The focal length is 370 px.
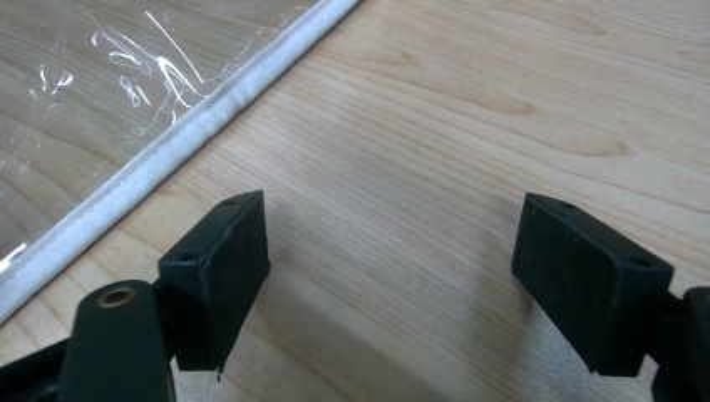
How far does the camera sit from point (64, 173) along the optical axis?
121 millimetres

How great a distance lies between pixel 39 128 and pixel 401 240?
0.441ft

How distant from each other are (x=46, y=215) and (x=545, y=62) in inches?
7.35

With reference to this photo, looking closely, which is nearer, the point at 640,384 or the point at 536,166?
the point at 640,384

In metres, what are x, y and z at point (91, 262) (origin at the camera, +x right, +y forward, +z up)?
(-0.078, 0.107, -0.018)

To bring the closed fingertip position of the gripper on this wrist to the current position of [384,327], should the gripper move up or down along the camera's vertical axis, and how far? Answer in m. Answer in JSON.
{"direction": "down", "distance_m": 0.028}

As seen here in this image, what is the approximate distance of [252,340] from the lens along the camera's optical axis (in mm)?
96

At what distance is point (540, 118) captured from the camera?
13.2 centimetres

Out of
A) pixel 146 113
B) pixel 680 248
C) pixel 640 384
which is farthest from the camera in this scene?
pixel 146 113

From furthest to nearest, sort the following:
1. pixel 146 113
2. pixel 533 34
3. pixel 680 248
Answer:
pixel 533 34 > pixel 146 113 > pixel 680 248

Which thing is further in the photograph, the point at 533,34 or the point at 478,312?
the point at 533,34

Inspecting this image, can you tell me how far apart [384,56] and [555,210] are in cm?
9.7

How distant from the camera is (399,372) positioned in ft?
0.303

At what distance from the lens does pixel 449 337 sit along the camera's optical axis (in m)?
0.096

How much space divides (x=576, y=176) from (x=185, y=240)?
11.9 centimetres

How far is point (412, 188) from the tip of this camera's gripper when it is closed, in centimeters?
1.6

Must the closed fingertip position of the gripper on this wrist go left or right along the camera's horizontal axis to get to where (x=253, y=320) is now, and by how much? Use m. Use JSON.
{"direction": "left", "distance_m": 0.036}

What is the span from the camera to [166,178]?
12.1 centimetres

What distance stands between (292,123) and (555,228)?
9.1 centimetres

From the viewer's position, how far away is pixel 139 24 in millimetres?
156

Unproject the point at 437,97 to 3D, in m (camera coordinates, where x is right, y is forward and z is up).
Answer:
(0.031, 0.137, 0.039)

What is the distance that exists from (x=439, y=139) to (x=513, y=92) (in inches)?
1.49

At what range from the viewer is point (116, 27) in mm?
155

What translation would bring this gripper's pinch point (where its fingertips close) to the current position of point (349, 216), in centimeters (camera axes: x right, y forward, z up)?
(-1.0, 0.1, 0.1)

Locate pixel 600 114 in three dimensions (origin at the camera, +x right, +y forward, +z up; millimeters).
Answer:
(90, 133, 32)

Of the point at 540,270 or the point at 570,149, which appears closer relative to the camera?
the point at 540,270

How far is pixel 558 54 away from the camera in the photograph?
14.8 cm
